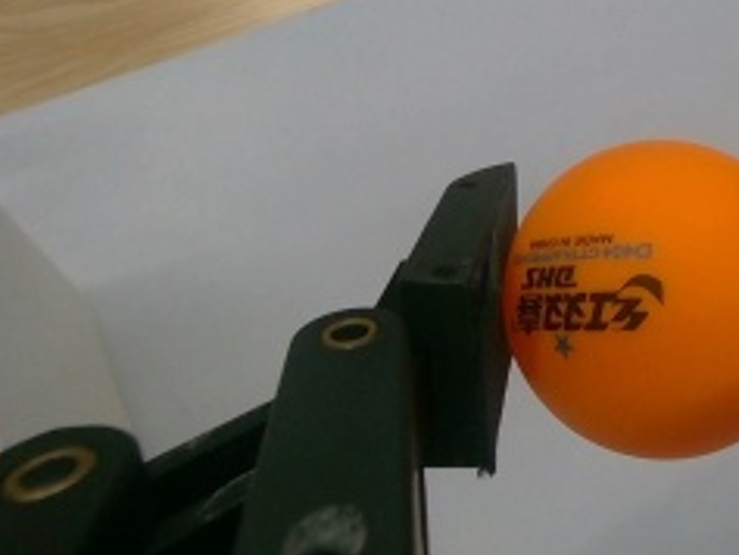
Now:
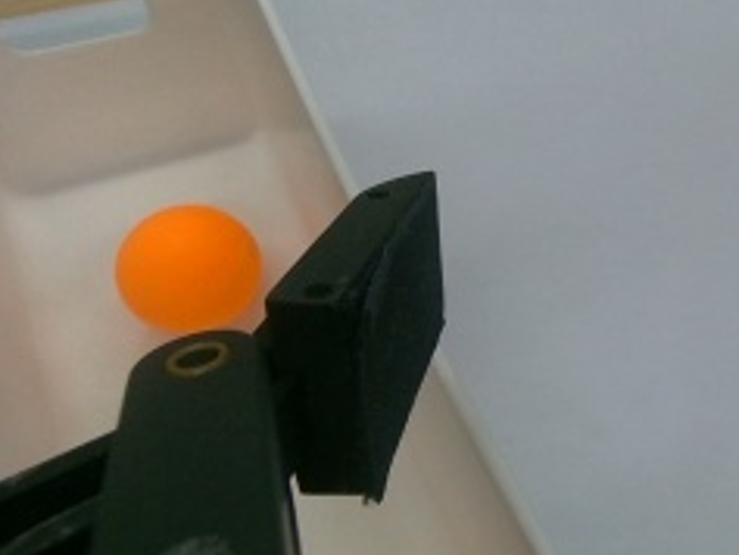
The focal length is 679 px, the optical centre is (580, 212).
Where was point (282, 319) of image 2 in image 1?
on the gripper
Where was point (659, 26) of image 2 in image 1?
[573, 84]
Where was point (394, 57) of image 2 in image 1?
[257, 166]
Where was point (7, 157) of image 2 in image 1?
out of view
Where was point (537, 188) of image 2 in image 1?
hidden
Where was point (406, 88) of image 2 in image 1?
[271, 204]
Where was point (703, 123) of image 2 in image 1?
hidden
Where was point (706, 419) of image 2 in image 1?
out of view
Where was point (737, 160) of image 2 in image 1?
hidden
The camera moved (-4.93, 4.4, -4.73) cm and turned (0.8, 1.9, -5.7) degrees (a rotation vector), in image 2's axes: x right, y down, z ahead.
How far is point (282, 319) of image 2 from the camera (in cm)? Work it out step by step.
Match in image 1: it moves with the camera, so can't triangulate
Depth by eye ≈ 6.9 cm
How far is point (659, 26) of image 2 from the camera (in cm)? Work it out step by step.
Match in image 1: (573, 84)
Lens distortion: small
Corrected for the turn = (573, 84) rotated by (-0.8, -1.9, 5.7) degrees = (563, 93)
Disparity in x = 563 − 659 = -96 px
Pixels from centre = 563 − 580 = -17 px
Depth = (focal length × move right − pixels from centre × move ahead) / disparity = (679 × (-4.93) − (-17) × (-4.73)) / (-96) = (-3347.47 − 80.41) / (-96) = -3427.88 / (-96) = 35.7 cm
